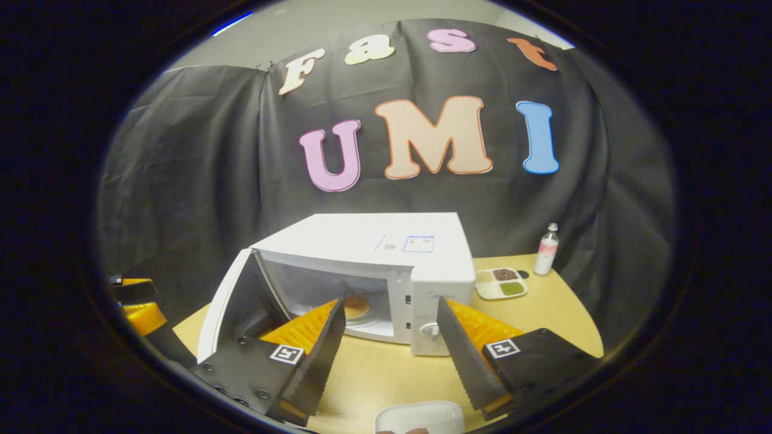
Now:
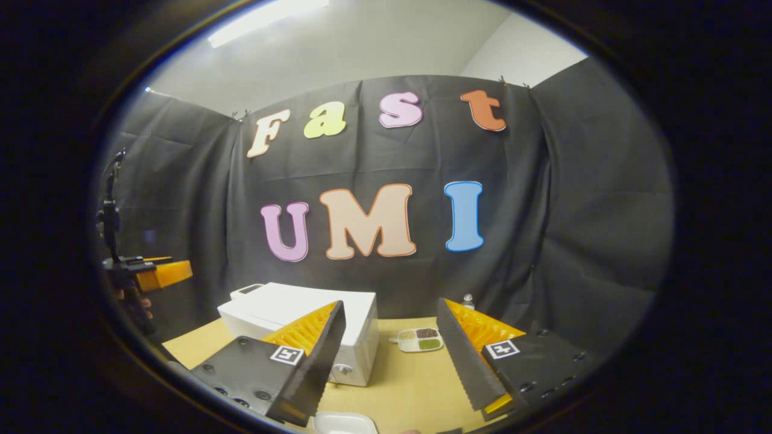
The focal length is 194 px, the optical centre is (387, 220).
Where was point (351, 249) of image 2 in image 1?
[416, 165]
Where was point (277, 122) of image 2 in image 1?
[311, 59]
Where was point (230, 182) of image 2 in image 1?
[260, 122]
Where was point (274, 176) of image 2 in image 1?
[314, 102]
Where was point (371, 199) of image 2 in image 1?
[437, 109]
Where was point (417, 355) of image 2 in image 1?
[502, 303]
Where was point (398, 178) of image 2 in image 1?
[465, 92]
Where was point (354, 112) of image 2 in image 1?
[401, 41]
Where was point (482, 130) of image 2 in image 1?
[537, 66]
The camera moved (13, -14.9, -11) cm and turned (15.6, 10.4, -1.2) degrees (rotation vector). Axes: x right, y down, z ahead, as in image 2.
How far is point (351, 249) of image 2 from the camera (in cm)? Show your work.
Match in image 1: (416, 165)
Lens distortion: too large to triangulate
Depth by eye ≈ 77.8 cm
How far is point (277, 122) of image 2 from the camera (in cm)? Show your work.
Match in image 1: (311, 59)
Lens distortion: too large to triangulate
Depth by eye ≈ 80.0 cm
